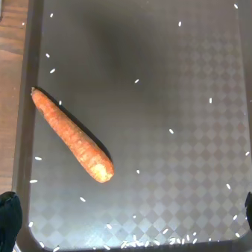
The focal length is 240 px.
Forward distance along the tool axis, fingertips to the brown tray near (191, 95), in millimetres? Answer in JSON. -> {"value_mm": 225}
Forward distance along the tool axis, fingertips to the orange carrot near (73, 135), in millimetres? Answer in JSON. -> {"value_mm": 150}
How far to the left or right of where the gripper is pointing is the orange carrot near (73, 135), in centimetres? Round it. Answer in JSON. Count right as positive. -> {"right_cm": -6}
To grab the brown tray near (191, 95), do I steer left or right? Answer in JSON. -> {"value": "right"}
